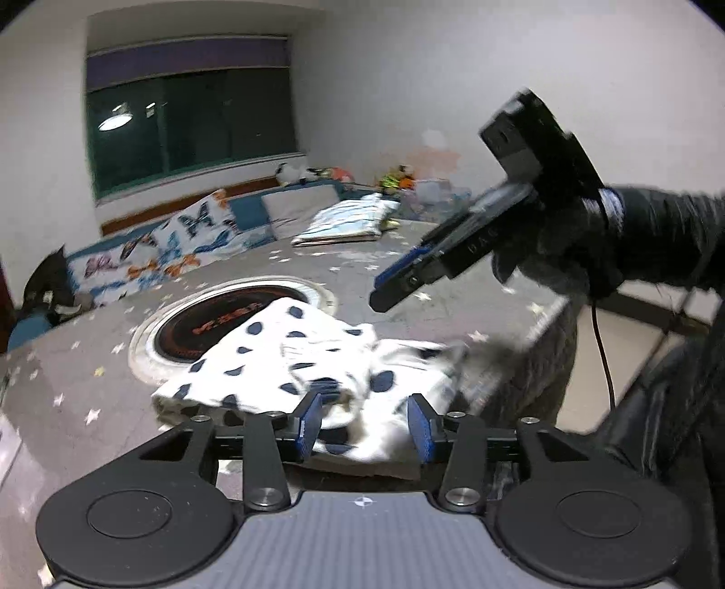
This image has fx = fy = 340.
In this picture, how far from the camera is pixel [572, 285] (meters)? I'd estimate 0.226 meters.
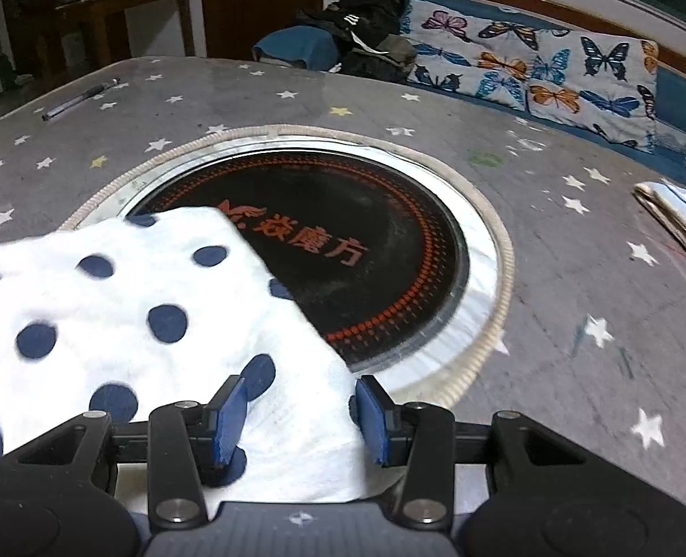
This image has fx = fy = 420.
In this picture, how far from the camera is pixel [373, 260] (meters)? I'd estimate 0.255 meters.
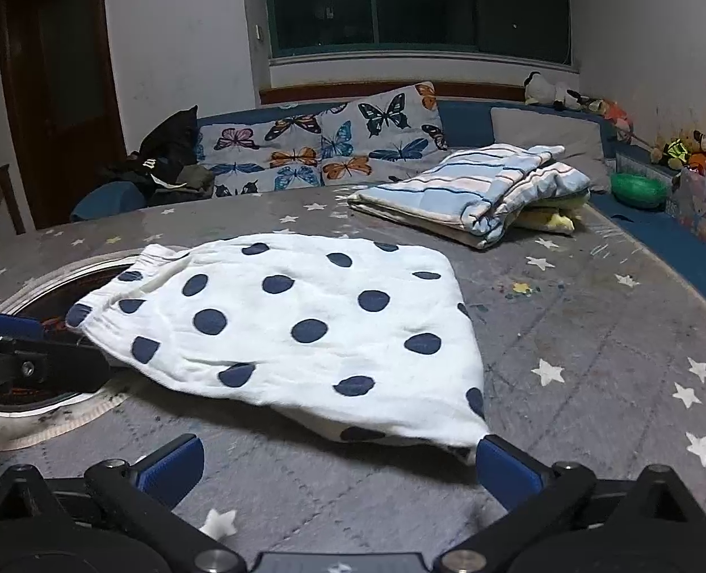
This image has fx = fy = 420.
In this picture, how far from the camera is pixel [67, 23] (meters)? I'd estimate 1.780 meters.
